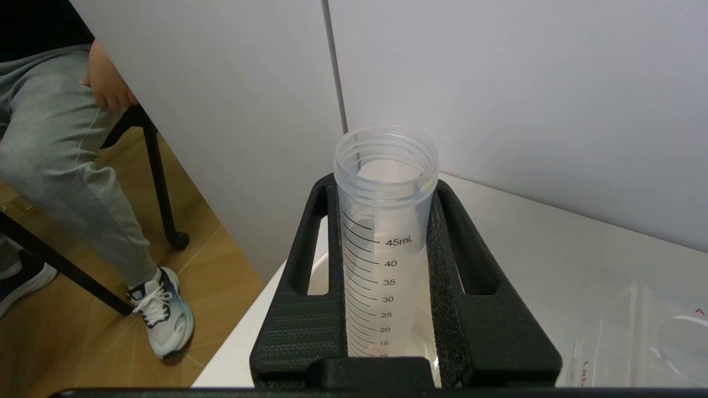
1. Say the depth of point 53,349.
Close to 114.0 centimeters.
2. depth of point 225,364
Maybe 24.9 centimeters.
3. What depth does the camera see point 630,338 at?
Around 20.8 centimeters.
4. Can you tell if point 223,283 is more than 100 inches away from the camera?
no
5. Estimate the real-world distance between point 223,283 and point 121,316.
Around 35.0 centimeters.
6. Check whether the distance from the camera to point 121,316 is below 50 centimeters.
no
